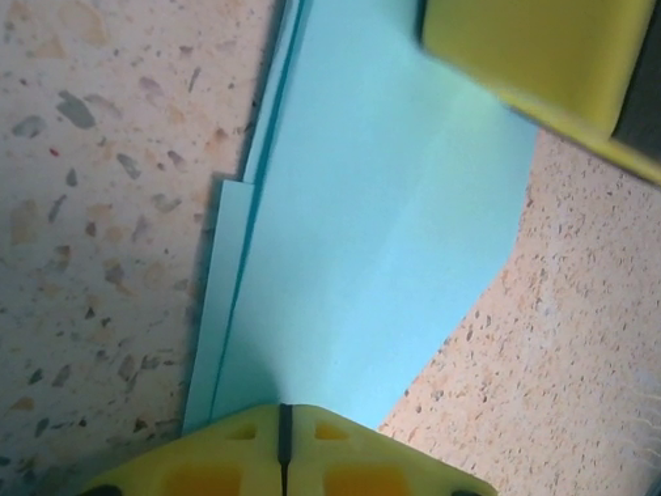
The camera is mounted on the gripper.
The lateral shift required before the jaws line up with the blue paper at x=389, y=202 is 2 centimetres right.
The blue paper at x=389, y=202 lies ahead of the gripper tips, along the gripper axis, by 3 centimetres.
